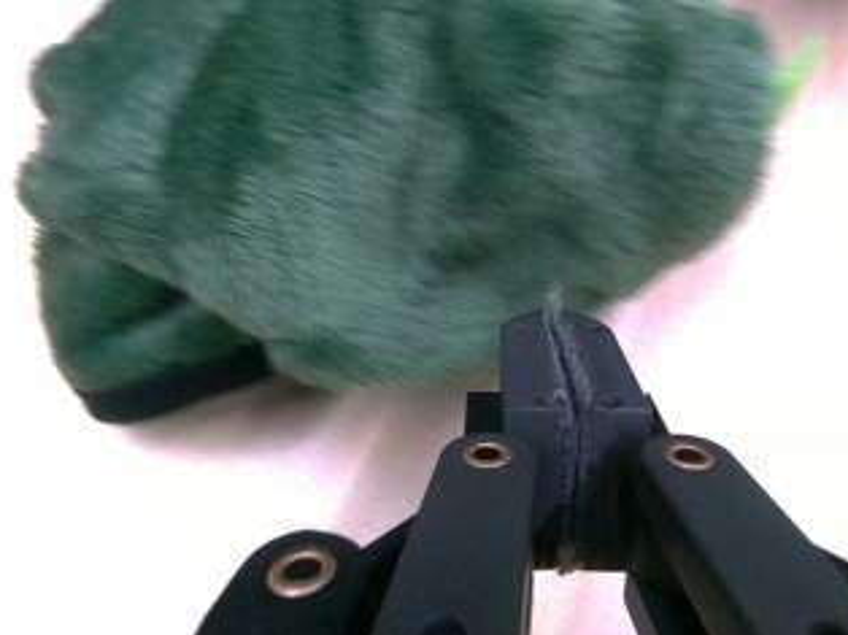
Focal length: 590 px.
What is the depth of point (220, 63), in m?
0.114
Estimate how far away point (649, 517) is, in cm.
6.9
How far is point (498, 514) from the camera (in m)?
0.062
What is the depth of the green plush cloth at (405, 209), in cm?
12.2
